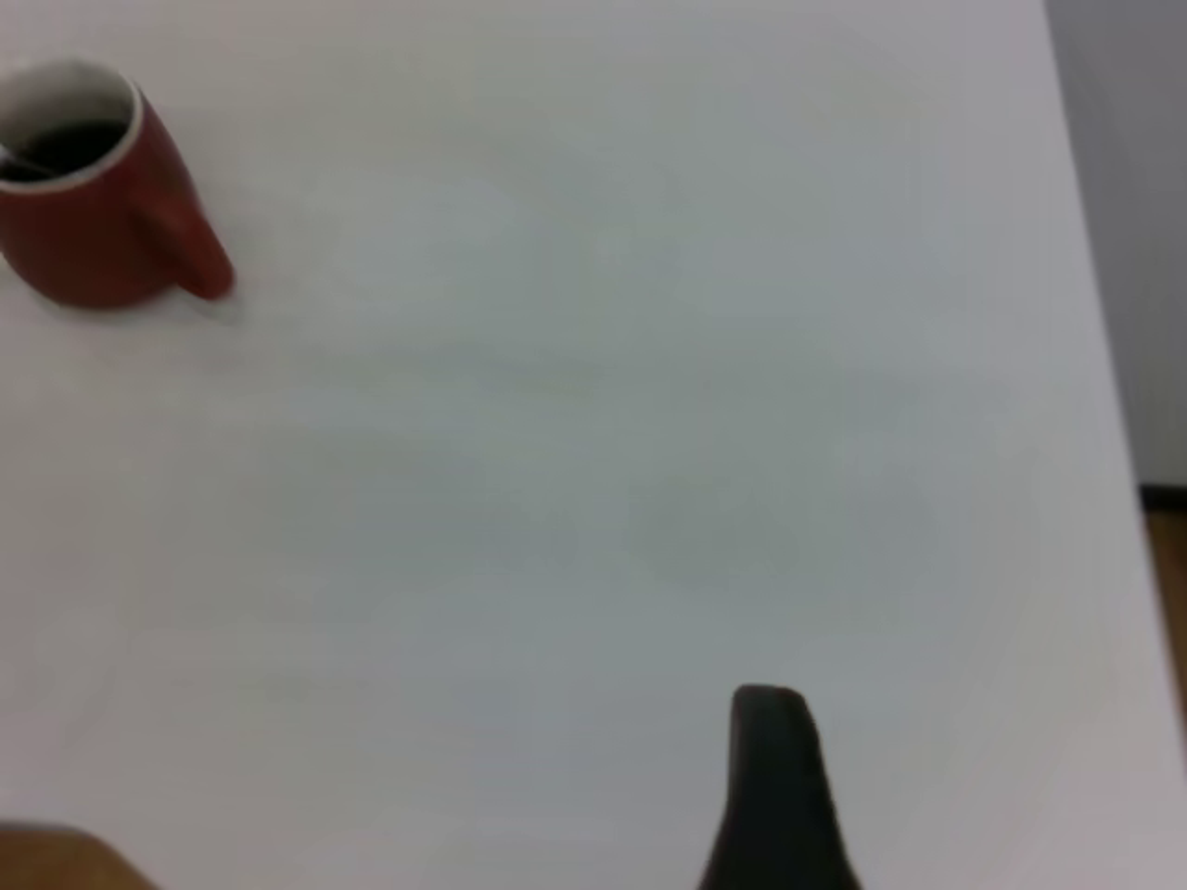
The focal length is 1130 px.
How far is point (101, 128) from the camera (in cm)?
55.3
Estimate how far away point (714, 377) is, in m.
0.56
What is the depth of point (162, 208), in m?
0.52
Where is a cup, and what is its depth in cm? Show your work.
Pixel: (93, 223)
Edges: (116, 71), (116, 308)
Span in the image = 308 - 71 = 237 px
Real span: about 11.2 cm
Depth = focal length * real span / span in the image = 1130 * 11.2 / 237 = 53.4 cm
